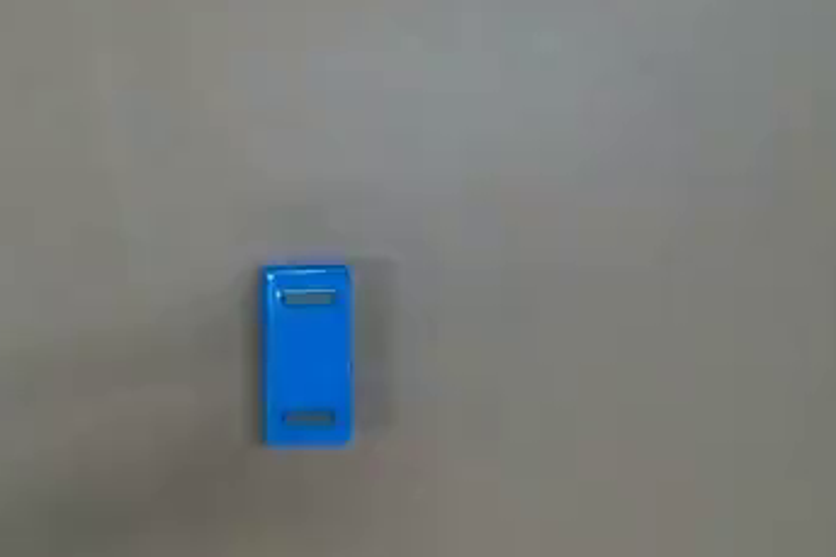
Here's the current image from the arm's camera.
To pick up the eraser, how wide is it across? Roughly is fine. Tell me briefly. Approximately 2 inches.
What is the maximum extent of the eraser? Roughly is fine. Answer in a sentence. I'd guess 4 inches.
How far does the eraser lie from the point of view of this shot? Roughly is fine. Tell me briefly. Looks like 22 inches.
